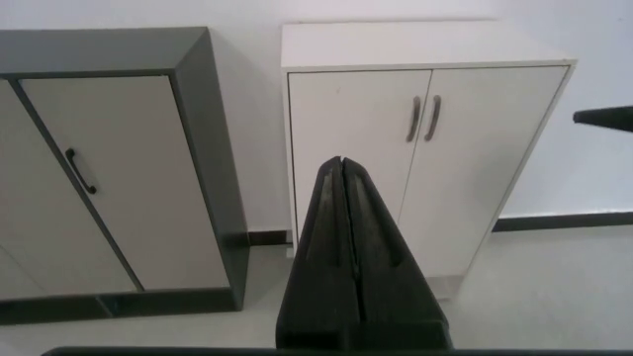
<question>Along the viewing direction, how far away is pixel [100, 211]?</question>
<answer>71 cm</answer>
<question>Give the depth of the white cabinet at [475, 159] relative to the camera.</question>
<answer>67 cm</answer>
<question>is pixel [98, 238] more distant from the lens than pixel [519, 148]</question>
<answer>yes</answer>
<question>From this vantage point, how far off is the black cabinet at [109, 168]?</question>
<answer>63 cm</answer>
<question>Taking depth into account, what's the distance between the black cabinet at [109, 168] and the white cabinet at [475, 159]?</question>
<answer>71 cm</answer>
